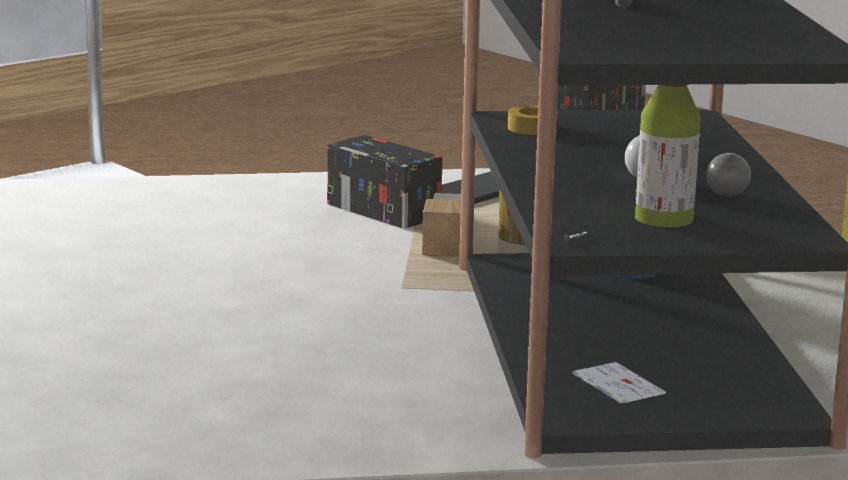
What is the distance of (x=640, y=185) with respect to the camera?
1673 millimetres

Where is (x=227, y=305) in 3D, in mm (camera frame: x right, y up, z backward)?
(-217, -72, -1989)

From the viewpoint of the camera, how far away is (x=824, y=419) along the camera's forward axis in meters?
1.69

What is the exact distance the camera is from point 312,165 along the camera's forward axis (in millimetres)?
5181

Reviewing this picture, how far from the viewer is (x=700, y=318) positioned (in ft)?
6.32

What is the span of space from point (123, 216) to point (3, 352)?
458 millimetres

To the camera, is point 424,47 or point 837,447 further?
point 424,47

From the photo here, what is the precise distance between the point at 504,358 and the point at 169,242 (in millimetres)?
553

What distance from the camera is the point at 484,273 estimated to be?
2.05 metres

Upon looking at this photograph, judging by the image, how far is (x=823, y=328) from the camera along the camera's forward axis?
195.7 centimetres

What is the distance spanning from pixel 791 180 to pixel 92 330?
3.52m

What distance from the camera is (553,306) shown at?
1953mm

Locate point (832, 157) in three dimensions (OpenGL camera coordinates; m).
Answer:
(1.218, 0.246, -5.364)

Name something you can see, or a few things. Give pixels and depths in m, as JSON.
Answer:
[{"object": "box", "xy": [382, 179], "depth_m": 2.258}, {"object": "cube", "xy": [441, 227], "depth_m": 2.146}]

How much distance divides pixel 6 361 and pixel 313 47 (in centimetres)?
453.1

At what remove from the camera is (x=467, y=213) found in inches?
82.20

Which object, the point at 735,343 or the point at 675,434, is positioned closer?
the point at 675,434
